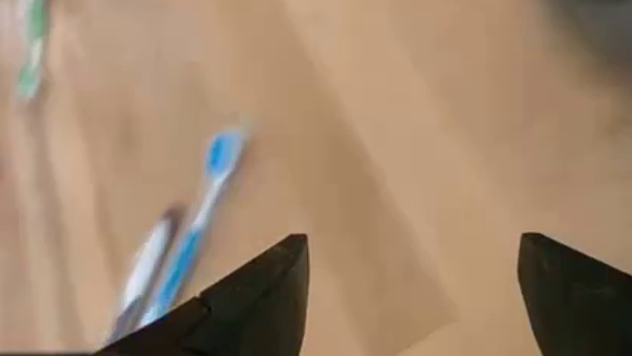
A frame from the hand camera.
Which of the spot at pixel (226,46) and the spot at pixel (441,66) is the camera farther from?
spot at pixel (226,46)
Which of the spot at pixel (223,2) and the spot at pixel (32,131) is the camera farther from?
spot at pixel (32,131)
Which of the spot at pixel (447,258) and the spot at pixel (91,95) is the camera farther from?
spot at pixel (91,95)
